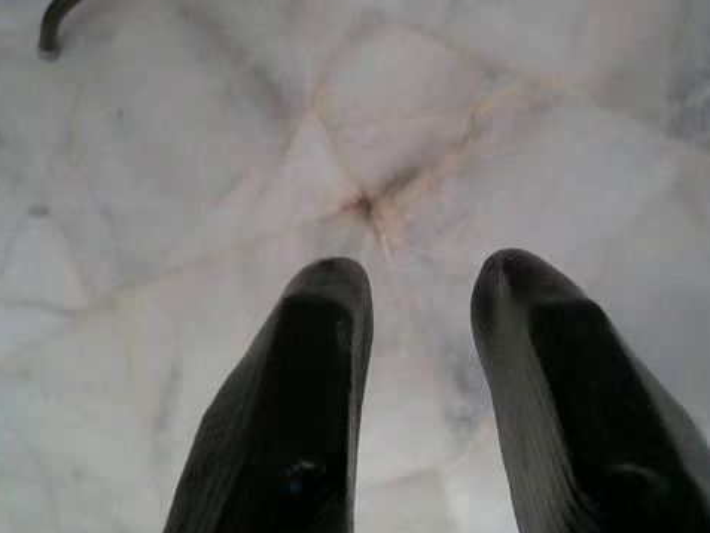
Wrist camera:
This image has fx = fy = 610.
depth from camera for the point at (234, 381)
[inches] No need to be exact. Around 3in
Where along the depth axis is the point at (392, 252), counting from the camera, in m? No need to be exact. Around 0.72m
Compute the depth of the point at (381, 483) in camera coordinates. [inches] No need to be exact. Around 28in
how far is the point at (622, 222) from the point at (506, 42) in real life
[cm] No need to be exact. Around 25cm
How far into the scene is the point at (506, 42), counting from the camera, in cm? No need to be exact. Around 69cm
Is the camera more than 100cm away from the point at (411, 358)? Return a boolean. False
